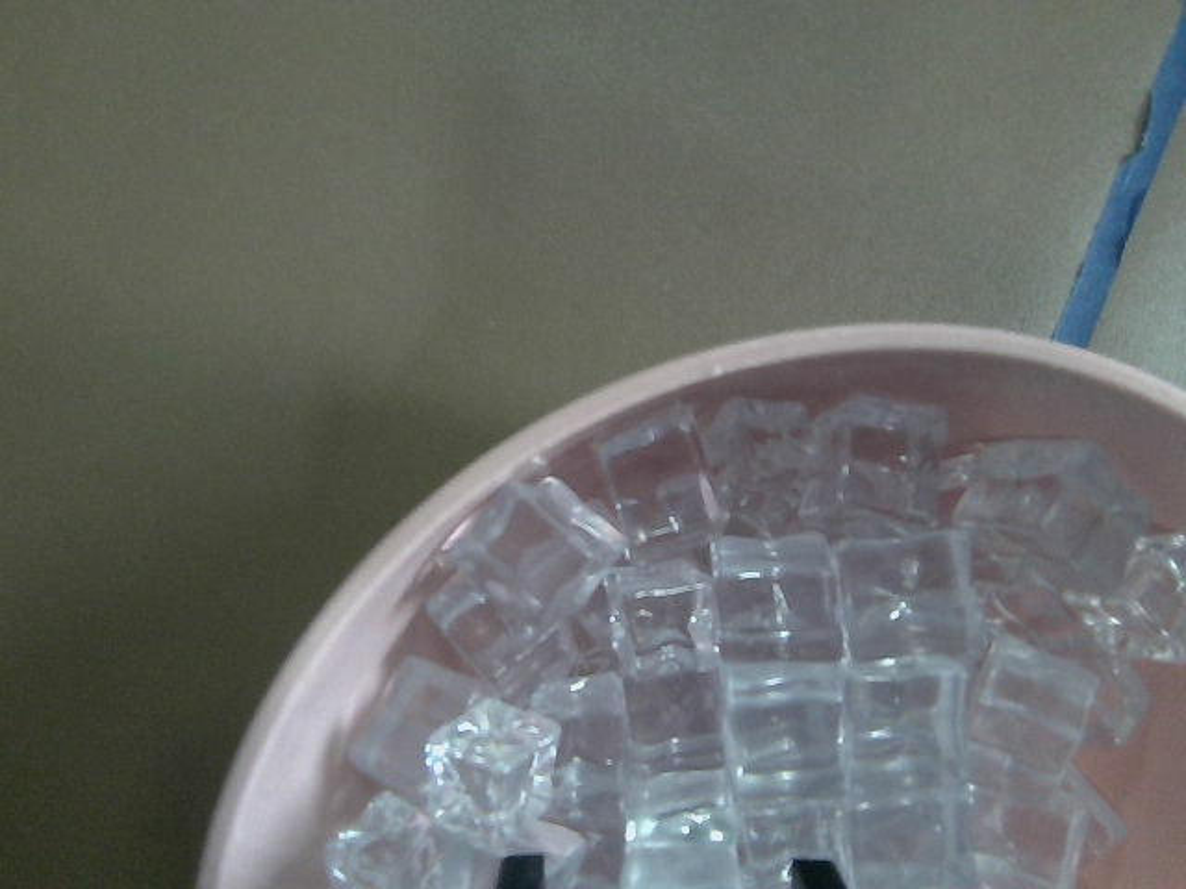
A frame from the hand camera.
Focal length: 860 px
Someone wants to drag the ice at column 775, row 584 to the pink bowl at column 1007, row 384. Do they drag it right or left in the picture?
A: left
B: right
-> B: right
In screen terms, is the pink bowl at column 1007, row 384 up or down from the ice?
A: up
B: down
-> A: up
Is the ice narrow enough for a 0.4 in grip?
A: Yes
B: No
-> B: No
